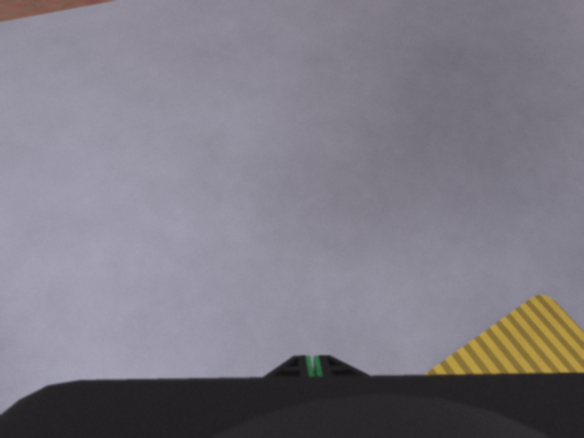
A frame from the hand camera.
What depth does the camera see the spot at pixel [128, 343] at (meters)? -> About 0.194m from the camera.
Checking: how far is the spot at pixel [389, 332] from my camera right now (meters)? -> Approximately 0.214m.
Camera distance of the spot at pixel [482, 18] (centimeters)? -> I'd say 42.2cm.
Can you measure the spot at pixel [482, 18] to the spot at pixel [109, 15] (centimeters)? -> My estimate is 38.4cm.
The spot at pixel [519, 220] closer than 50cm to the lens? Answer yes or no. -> yes
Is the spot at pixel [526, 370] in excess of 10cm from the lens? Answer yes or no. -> yes
